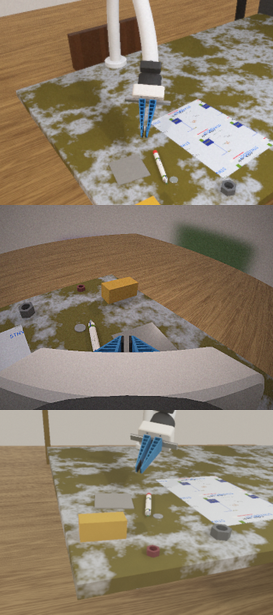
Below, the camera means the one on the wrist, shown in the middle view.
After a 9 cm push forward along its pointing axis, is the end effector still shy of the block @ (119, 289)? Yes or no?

Yes

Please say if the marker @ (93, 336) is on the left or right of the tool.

Left, I think.

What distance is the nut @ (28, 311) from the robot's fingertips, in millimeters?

It's 219 mm.

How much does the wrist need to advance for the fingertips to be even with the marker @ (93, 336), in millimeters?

74 mm along the approach axis.

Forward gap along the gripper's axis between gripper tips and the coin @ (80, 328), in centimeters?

Estimated 9.9 cm.

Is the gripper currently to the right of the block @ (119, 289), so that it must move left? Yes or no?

Yes

